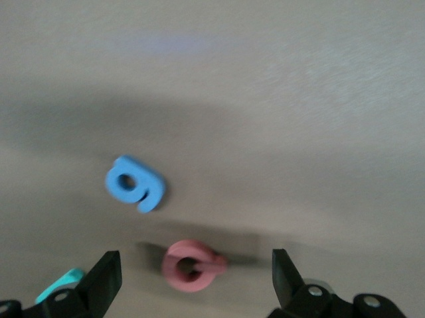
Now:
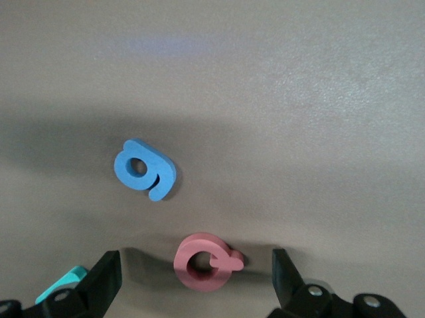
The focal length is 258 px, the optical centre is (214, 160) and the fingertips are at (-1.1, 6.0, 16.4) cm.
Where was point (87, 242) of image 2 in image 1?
[82, 246]
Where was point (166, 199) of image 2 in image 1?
[154, 210]
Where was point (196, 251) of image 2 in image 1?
[182, 257]
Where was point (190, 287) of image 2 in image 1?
[177, 289]
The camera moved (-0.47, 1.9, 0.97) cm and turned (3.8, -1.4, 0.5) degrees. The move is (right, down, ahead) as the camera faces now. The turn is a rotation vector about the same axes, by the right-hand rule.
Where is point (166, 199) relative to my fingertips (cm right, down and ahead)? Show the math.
Match in image 1: (154, 210)
Lens distortion: small
Corrected for the turn = (154, 210) rotated by (-3.8, 1.4, -0.5) degrees = (160, 228)
Shift in y = 228 - 199 = 29 px
Pixels from centre = 228 - 160 = 68 px
Depth = (focal length * move down - pixels from centre * move ahead) / shift = (258 * 1.9 - 68 * 0.97) / 29 = (490.2 - 65.96) / 29 = 424.24 / 29 = 14.6 cm
Right of the camera = (x - centre x) * depth / focal length = (166 - 214) * 14.6 / 258 = -2.7 cm
Down from the camera = (y - centre y) * depth / focal length = (199 - 160) * 14.6 / 258 = 2.2 cm
Offset = (right, down, depth) - fingertips = (-2.7, 2.2, 14.6) - (-1.1, 6.0, 16.4) = (-1.6, -3.8, -1.8) cm
Between the fingers? no
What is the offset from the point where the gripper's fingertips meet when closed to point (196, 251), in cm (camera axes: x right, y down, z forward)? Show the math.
Match in image 1: (182, 257)
Lens distortion: small
Corrected for the turn = (182, 257) rotated by (-3.8, 1.4, -0.5) degrees = (189, 277)
Shift in y = 277 - 251 = 26 px
Pixels from centre = 277 - 160 = 117 px
Depth = (focal length * move down - pixels from centre * move ahead) / shift = (258 * 1.9 - 117 * 0.97) / 26 = (490.2 - 113.49) / 26 = 376.71 / 26 = 14.5 cm
Right of the camera = (x - centre x) * depth / focal length = (196 - 214) * 14.5 / 258 = -1.0 cm
Down from the camera = (y - centre y) * depth / focal length = (251 - 160) * 14.5 / 258 = 5.1 cm
Offset = (right, down, depth) - fingertips = (-1.0, 5.1, 14.5) - (-1.1, 6.0, 16.4) = (0.1, -0.9, -1.9) cm
Between the fingers? yes
